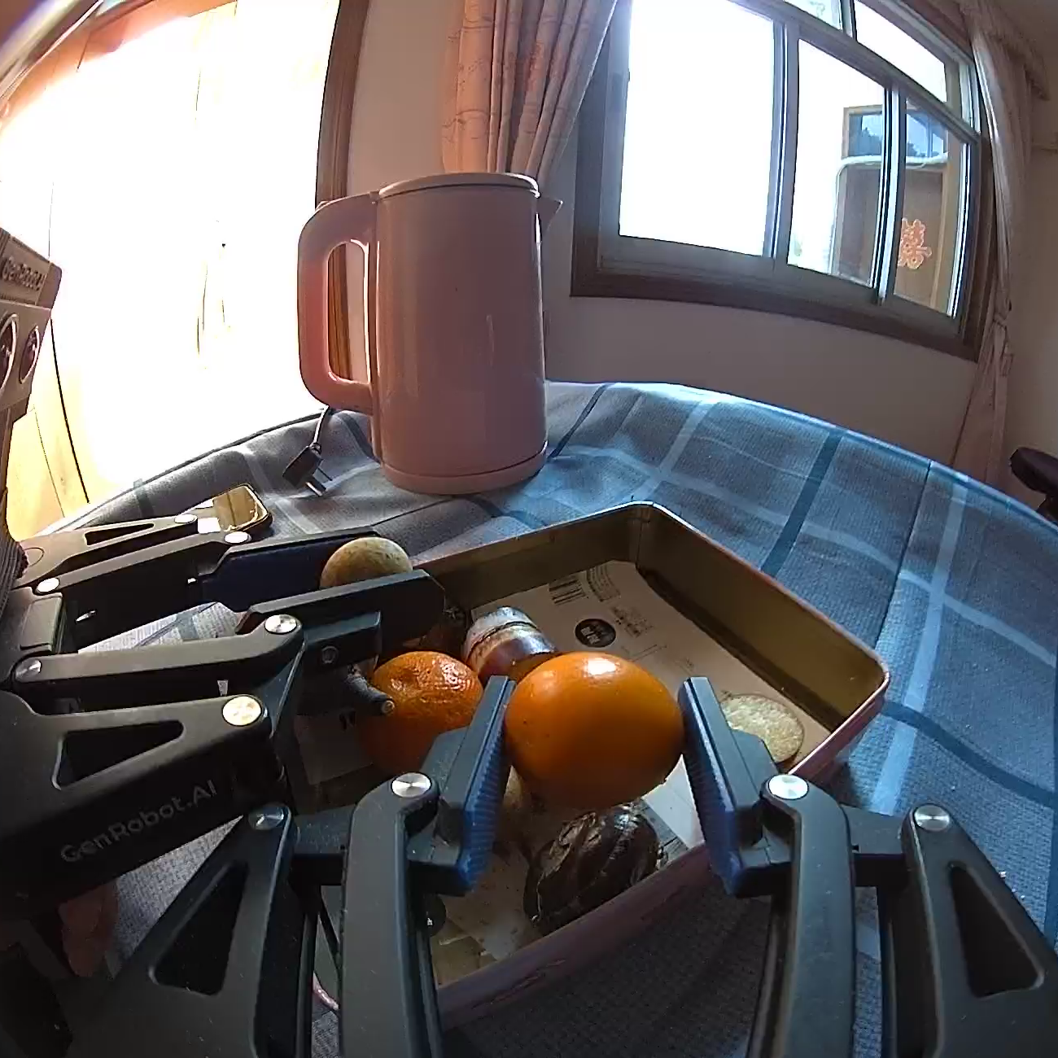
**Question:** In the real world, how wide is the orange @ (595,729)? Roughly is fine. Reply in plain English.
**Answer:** In reality, the orange @ (595,729) is 4cm wide.

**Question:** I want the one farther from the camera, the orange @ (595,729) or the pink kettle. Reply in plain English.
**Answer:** In this photo, of the orange @ (595,729) and the pink kettle, the more distant one is the pink kettle.

